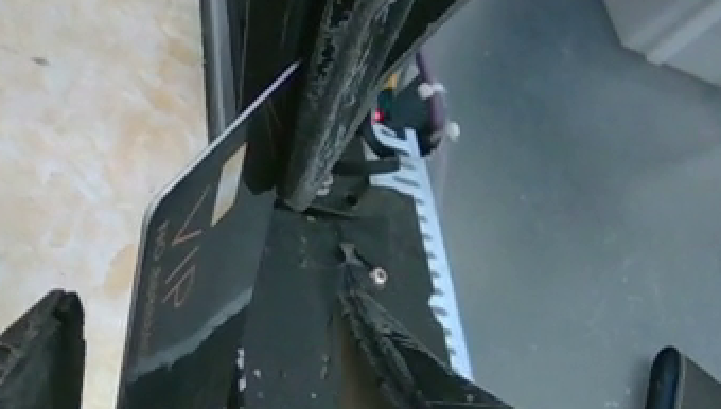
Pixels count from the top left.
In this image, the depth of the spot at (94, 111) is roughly 398 mm.
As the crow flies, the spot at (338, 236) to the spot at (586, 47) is 354 mm.
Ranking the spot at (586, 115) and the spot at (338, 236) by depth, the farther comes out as the spot at (586, 115).
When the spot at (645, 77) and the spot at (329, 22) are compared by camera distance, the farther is the spot at (645, 77).
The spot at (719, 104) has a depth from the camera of 807 mm.
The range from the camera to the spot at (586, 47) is 719 mm.
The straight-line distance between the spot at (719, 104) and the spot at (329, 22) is 733 mm.
